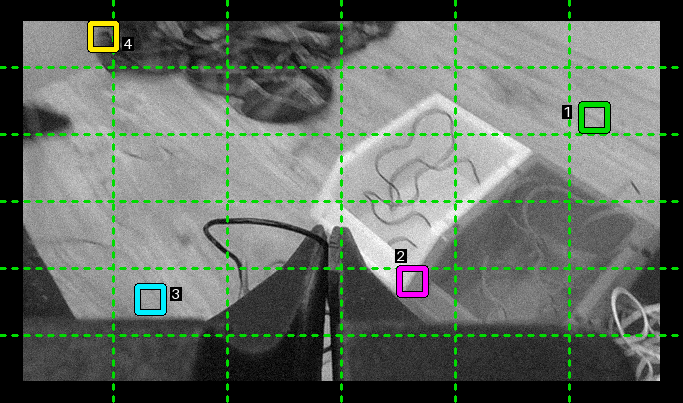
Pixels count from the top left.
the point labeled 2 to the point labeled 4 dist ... 0.50 meters.
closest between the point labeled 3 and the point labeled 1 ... The point labeled 3.
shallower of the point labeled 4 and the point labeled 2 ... The point labeled 2.
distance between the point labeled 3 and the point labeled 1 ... 0.55 meters.
